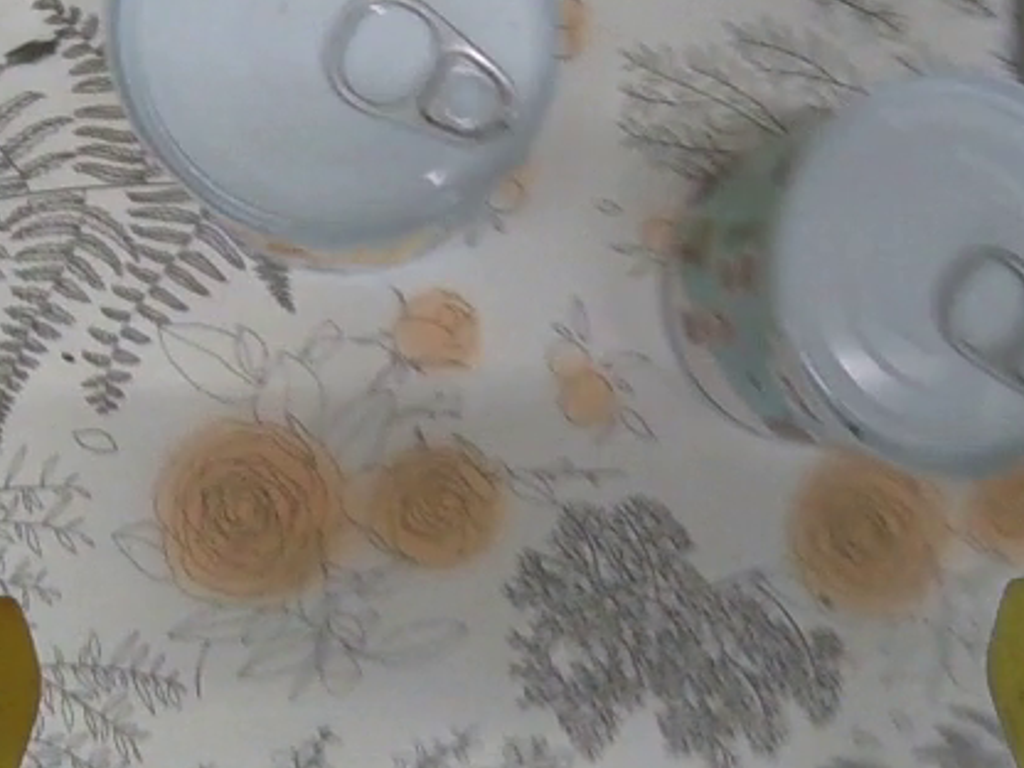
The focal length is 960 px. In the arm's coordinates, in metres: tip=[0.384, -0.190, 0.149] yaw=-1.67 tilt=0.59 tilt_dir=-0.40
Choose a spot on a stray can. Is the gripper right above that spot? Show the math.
Stray can: pixel (333, 11)
Going straight down, the gripper lands at: (402, 498)
Error right in the picture ≈ -0.017 m
Error up in the picture ≈ 0.088 m
Picture right, in the arm's axes = (cos(yaw), sin(yaw)) = (cos(-1.67), sin(-1.67)) = (-0.099, -0.995)
Picture up, in the arm's axes = (-sin(yaw), cos(yaw)) = (0.995, -0.099)
Move = error right × picture right + error up × picture up = -0.017 × (-0.099, -0.995) + 0.088 × (0.995, -0.099) = (0.089, 0.008) m
Goal = tip + move = (0.384, -0.190) + (0.089, 0.008) = (0.473, -0.182) m
Distance to move = √(0.089² + 0.008²) = 0.089 m
Lined up (within 0.02 m)? 0.089 ≥ 0.02, so no
